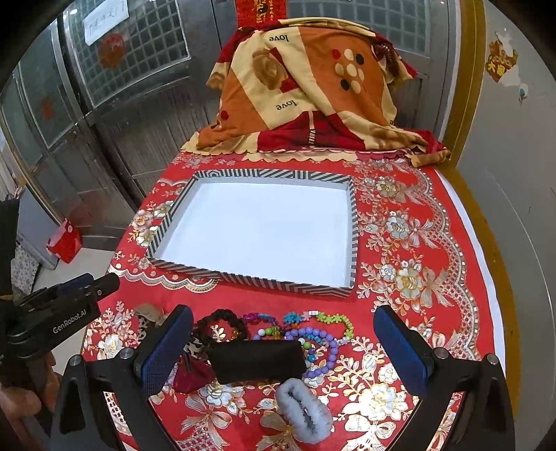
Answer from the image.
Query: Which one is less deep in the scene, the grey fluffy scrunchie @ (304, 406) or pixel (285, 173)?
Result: grey fluffy scrunchie @ (304, 406)
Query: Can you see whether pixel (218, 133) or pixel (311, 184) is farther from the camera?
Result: pixel (218, 133)
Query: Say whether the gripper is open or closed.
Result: The gripper is open.
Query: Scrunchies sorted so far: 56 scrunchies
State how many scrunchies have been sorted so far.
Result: 56 scrunchies.
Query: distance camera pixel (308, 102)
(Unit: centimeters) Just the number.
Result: 49.6
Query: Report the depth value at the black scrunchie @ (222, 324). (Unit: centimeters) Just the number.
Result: 27.6
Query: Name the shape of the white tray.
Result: Rectangular.
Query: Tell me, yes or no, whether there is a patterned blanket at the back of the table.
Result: Yes, there is a patterned blanket there.
